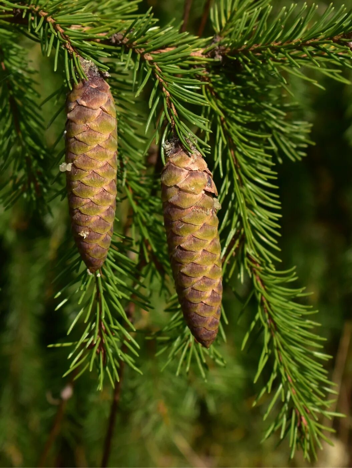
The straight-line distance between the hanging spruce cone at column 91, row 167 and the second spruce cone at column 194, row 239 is six centimetres.
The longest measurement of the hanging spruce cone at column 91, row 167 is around nine centimetres.
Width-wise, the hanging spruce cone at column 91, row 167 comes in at two centimetres.
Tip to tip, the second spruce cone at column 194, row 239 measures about nine centimetres.
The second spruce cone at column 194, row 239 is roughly two centimetres across.
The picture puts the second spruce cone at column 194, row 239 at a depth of thirty-two centimetres.
